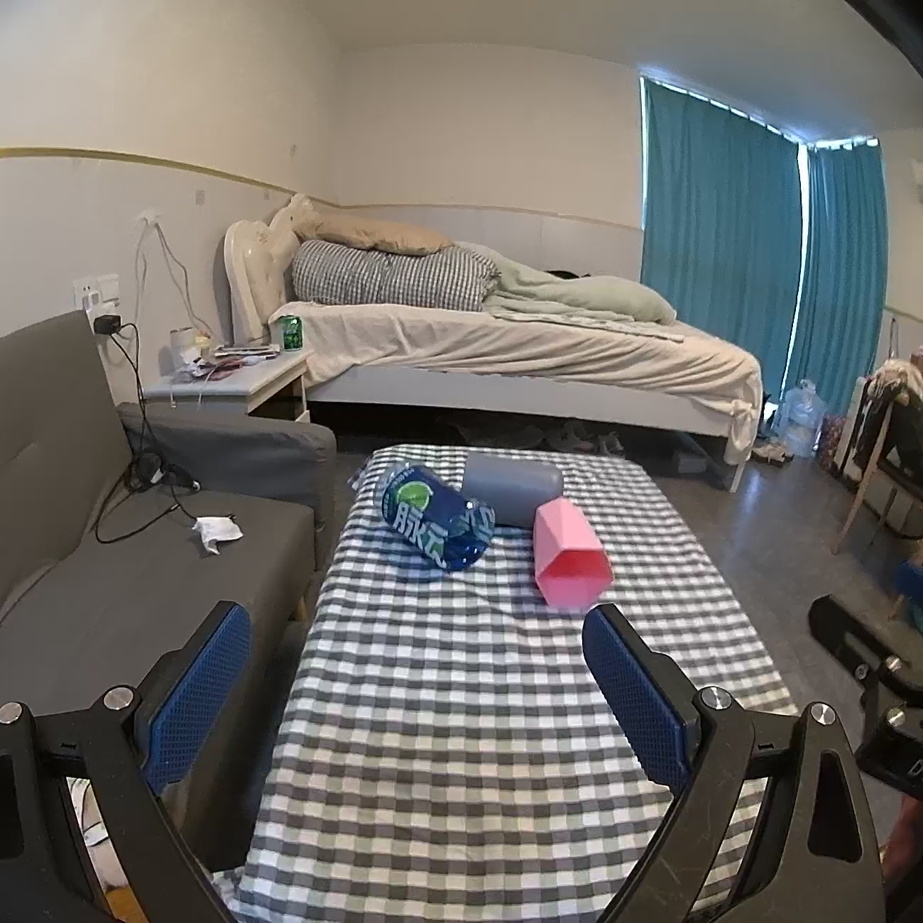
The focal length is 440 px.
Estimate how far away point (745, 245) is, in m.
2.213
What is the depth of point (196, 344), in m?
1.174
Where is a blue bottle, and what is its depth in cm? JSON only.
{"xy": [449, 527], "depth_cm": 36.1}
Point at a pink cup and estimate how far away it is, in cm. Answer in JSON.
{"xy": [571, 562], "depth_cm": 33.4}
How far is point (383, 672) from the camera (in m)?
0.294
